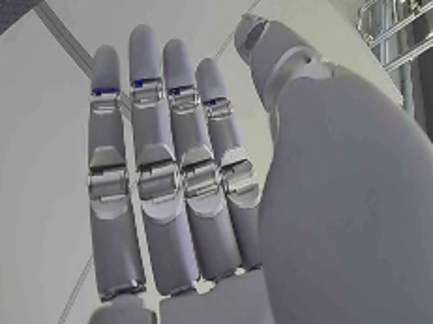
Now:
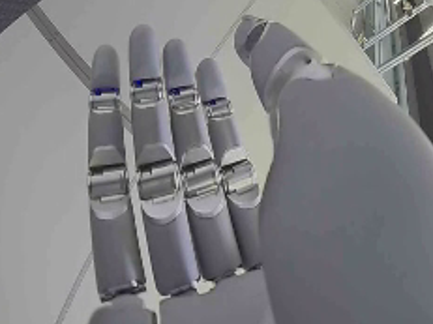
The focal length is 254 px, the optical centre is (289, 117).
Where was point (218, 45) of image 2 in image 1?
[223, 44]
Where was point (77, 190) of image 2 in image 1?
[81, 186]
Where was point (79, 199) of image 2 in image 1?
[82, 196]
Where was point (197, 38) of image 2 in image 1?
[204, 35]
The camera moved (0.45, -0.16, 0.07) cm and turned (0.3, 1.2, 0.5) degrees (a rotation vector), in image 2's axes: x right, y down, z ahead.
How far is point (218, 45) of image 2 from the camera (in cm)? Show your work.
Match in image 1: (223, 44)
Lens distortion: too large to triangulate
Depth ≈ 126.6 cm
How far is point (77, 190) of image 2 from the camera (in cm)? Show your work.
Match in image 1: (81, 186)
Lens distortion: too large to triangulate
Depth ≈ 87.0 cm
